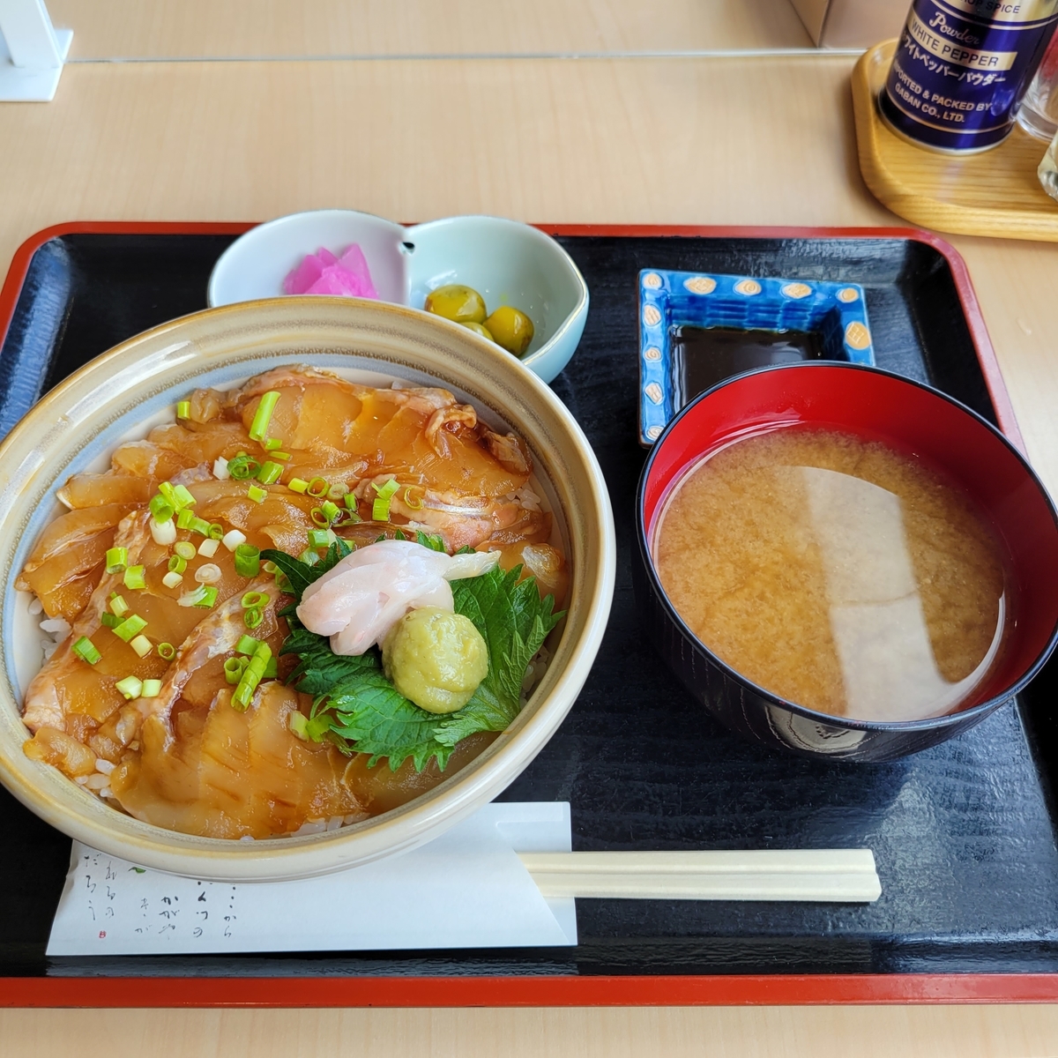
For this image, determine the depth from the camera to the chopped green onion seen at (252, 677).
34.3 cm.
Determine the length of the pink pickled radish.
3.2 cm.
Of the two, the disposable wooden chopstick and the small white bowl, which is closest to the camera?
The disposable wooden chopstick.
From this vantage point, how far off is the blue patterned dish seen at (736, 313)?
45.3 cm.
